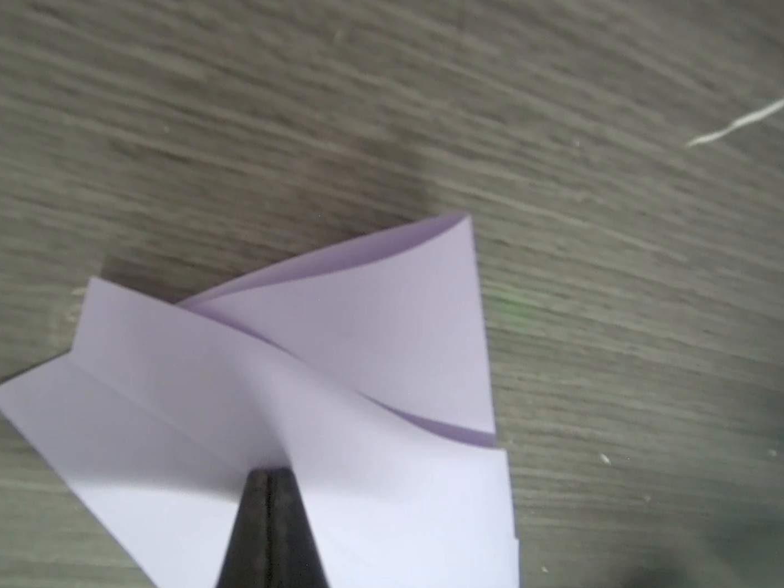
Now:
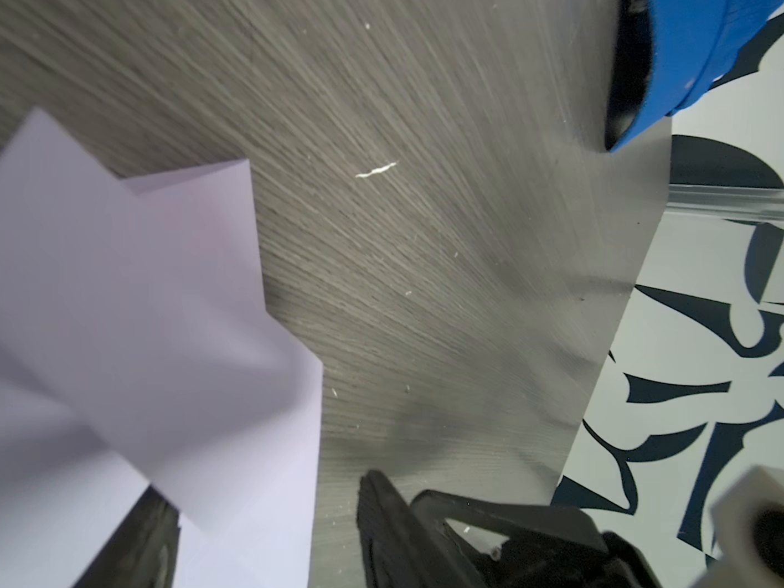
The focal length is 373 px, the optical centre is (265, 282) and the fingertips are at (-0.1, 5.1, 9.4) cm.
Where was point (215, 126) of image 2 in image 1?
[399, 151]
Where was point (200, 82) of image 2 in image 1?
[372, 97]
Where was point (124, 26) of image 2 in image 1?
[260, 68]
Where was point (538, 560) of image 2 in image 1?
out of view
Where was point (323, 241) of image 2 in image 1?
[599, 265]
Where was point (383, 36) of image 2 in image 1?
out of view
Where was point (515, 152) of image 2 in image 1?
out of view
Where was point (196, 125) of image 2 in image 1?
[370, 161]
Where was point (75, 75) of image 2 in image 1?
[211, 154]
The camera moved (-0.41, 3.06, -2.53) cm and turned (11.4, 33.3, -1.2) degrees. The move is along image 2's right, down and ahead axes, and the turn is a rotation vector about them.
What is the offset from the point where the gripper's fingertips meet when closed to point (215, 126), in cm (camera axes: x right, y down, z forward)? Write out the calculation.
Match in image 1: (399, 151)
Lens distortion: small
Corrected for the turn = (399, 151) rotated by (-11.4, -33.3, 1.2) degrees = (175, 235)
Parallax in y = 235 − 126 = 109 px
Pixels from centre = 235 − 282 = -47 px
Depth = (focal length × move down − pixels from centre × move ahead) ÷ parallax = (373 × 3.06 − (-47) × (-2.53)) ÷ 109 = (1141.38 − 118.91) ÷ 109 = 1022.47 ÷ 109 = 9.4 cm
Right of the camera ≈ -1.3 cm
Down from the camera ≈ -3.7 cm
Offset = (right, down, depth) − fingertips = (-1.3, -3.7, 9.4) − (-0.1, 5.1, 9.4) = (-1.2, -8.8, 0.0) cm
Would closing now pinch that exact spot? no
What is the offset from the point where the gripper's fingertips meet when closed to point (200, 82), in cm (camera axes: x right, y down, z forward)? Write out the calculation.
Match in image 1: (372, 97)
Lens distortion: small
Corrected for the turn = (372, 97) rotated by (-11.4, -33.3, 1.2) degrees = (151, 183)
Parallax in y = 183 − 82 = 101 px
Pixels from centre = 183 − 282 = -99 px
Depth = (focal length × move down − pixels from centre × move ahead) ÷ parallax = (373 × 3.06 − (-99) × (-2.53)) ÷ 101 = (1141.38 − 250.47) ÷ 101 = 890.91 ÷ 101 = 8.8 cm
Right of the camera ≈ -1.6 cm
Down from the camera ≈ -4.4 cm
Offset = (right, down, depth) − fingertips = (-1.6, -4.4, 8.8) − (-0.1, 5.1, 9.4) = (-1.5, -9.5, -0.6) cm
Would closing now pinch that exact spot? no
